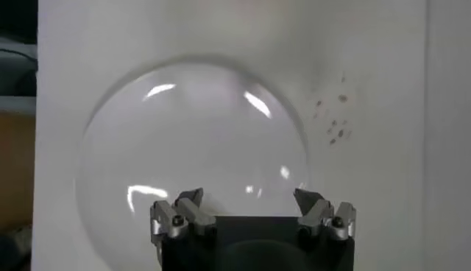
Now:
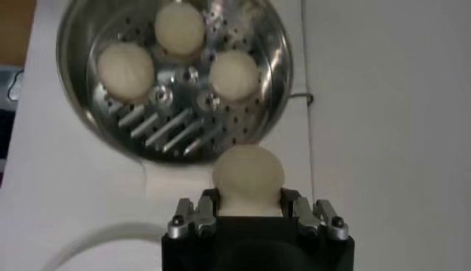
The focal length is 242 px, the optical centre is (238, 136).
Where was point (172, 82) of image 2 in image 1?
out of view
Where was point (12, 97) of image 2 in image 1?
out of view
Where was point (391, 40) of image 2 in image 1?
out of view
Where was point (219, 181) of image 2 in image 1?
moved
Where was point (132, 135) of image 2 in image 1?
out of view
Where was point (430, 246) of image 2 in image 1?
out of view
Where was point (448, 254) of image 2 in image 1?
out of view
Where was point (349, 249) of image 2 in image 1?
on the gripper
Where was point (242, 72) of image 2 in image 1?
out of view
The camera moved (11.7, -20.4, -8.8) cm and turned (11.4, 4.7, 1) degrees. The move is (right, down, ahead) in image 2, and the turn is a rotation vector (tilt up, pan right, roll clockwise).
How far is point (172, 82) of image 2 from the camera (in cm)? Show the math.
Same point in image 1: out of view, so can't triangulate
Depth by eye ≈ 37.6 cm
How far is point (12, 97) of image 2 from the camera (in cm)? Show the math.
Same point in image 1: out of view, so can't triangulate
Depth by eye ≈ 92.4 cm
